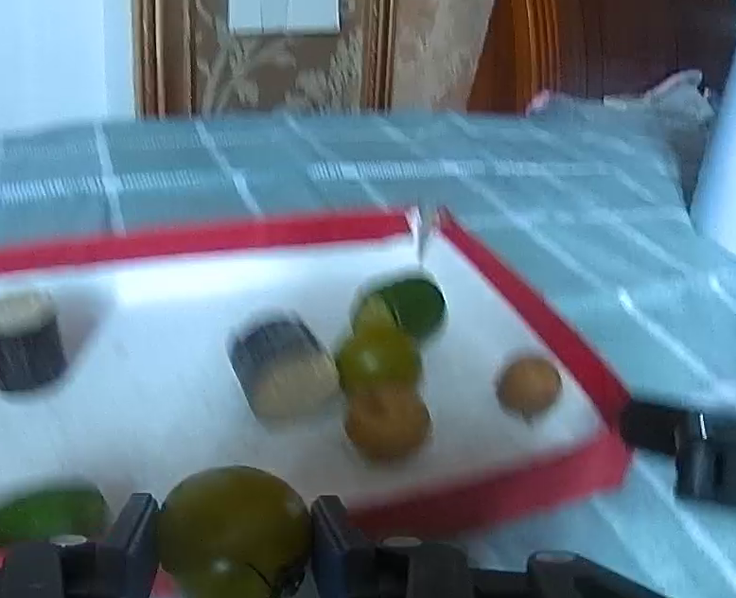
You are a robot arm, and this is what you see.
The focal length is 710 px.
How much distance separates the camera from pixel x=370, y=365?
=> 10.4 inches.
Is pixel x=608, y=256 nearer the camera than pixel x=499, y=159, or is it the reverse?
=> Pixel x=608, y=256.
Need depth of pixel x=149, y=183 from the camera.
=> 18.7 inches.
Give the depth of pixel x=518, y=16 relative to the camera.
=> 42.7 inches.
